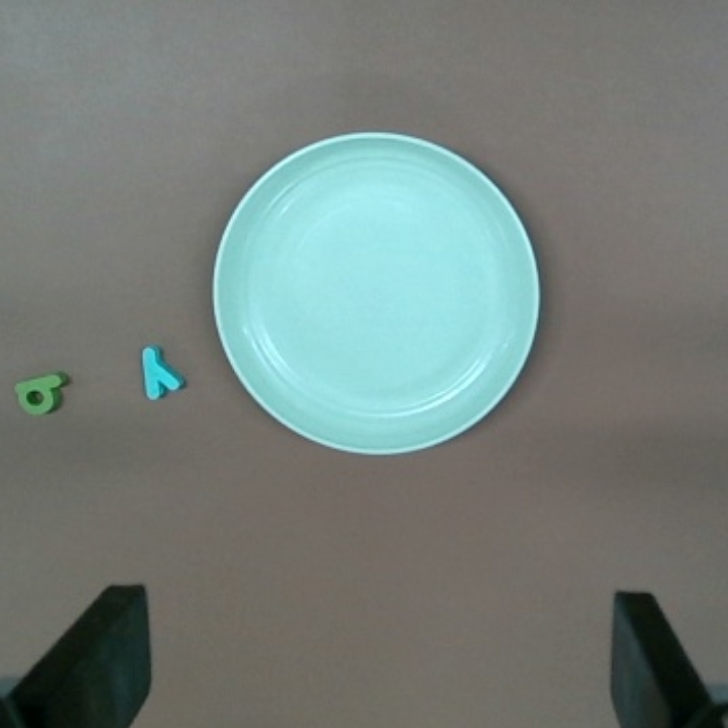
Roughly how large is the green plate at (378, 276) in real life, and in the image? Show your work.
True size: about 19.8 cm
Opposite edges: (261, 178), (490, 408)
Size in pixels = sqrt((490 - 261)^2 + (408 - 178)^2) = 325 px
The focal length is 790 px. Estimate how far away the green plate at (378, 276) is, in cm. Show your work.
Depth = focal length * true size / size in pixels = 790 * 19.8 / 325 = 48.1 cm
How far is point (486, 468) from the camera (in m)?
0.53
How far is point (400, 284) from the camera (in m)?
0.50
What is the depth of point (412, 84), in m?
0.48
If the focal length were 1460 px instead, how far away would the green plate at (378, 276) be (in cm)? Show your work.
Depth = focal length * true size / size in pixels = 1460 * 19.8 / 325 = 88.9 cm
